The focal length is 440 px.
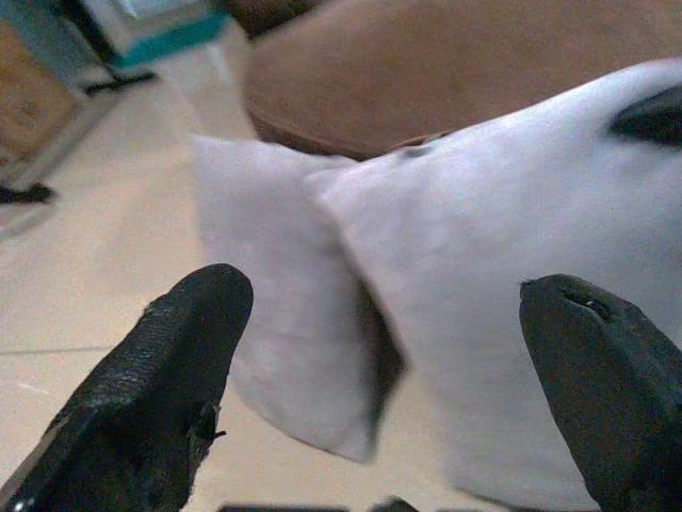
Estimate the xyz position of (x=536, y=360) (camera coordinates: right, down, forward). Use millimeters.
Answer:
(42, 23, 96)

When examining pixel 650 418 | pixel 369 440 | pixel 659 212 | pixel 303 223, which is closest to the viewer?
pixel 650 418

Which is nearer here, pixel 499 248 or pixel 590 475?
pixel 590 475

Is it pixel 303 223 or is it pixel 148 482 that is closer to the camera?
pixel 148 482

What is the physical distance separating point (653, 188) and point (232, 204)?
0.36 m

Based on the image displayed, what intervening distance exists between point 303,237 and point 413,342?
5.52 inches

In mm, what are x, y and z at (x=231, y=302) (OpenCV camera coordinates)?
(-25, 10, 92)

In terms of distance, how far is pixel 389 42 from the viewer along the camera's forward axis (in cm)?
40.8

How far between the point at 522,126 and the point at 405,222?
0.10 m

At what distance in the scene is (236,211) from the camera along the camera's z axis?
0.45 metres

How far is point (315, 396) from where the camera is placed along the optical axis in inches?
19.53

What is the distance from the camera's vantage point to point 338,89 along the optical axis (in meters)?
0.42

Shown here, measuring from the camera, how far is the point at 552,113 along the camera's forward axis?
276 mm

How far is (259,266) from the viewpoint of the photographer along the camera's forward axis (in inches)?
17.47

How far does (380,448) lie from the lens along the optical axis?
22.03 inches

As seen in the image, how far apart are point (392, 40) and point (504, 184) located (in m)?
0.20

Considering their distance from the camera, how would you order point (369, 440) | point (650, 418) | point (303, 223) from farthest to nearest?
point (369, 440) > point (303, 223) > point (650, 418)

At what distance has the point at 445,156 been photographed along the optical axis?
306 millimetres

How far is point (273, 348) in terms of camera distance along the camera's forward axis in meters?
0.48

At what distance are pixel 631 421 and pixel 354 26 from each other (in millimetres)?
468

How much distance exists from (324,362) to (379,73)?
0.30 metres

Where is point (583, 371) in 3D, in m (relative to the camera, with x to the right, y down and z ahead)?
(0.042, 0.021, 0.078)

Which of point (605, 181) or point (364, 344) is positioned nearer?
point (605, 181)
